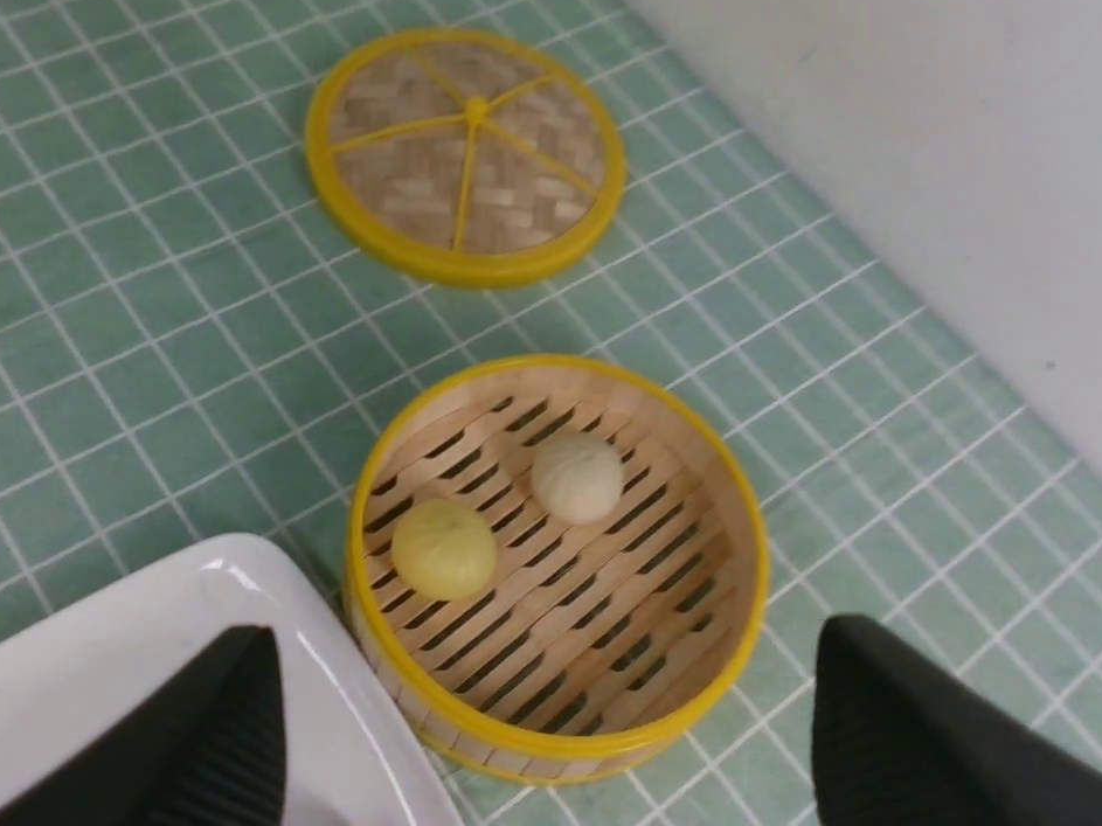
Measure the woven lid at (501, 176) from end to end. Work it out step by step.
Actual span: about 22.1 cm
Edge pixels: (321, 86), (603, 227)
Span in the image = sqrt((603 - 321)^2 + (227 - 86)^2) = 315 px
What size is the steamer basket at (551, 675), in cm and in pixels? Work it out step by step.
Actual span: about 22.2 cm
Edge pixels: (429, 390), (677, 736)
Span in the image = sqrt((677 - 429)^2 + (736 - 390)^2) = 426 px
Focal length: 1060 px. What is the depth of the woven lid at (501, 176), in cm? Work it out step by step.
Distance from the camera = focal length * actual span / span in the image = 1060 * 22.1 / 315 = 74.4 cm
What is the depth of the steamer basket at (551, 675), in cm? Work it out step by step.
Distance from the camera = focal length * actual span / span in the image = 1060 * 22.2 / 426 = 55.2 cm
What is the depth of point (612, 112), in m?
0.808
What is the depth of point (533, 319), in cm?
69.9
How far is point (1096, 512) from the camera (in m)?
0.696
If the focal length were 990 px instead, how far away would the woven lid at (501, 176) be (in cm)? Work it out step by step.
Distance from the camera = focal length * actual span / span in the image = 990 * 22.1 / 315 = 69.5 cm
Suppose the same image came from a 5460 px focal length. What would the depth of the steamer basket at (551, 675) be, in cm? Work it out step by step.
Distance from the camera = focal length * actual span / span in the image = 5460 * 22.2 / 426 = 284.5 cm
